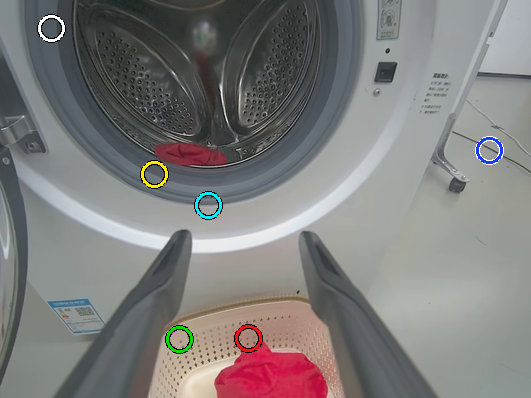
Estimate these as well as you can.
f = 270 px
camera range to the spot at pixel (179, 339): 39 centimetres.
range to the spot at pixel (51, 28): 21 centimetres.
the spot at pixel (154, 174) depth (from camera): 32 centimetres.
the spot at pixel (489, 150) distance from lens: 120 centimetres.
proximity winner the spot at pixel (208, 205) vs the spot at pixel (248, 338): The spot at pixel (208, 205).
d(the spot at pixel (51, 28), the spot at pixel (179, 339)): 40 centimetres.
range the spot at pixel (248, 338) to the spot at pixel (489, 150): 135 centimetres.
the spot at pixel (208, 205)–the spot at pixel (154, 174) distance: 8 centimetres.
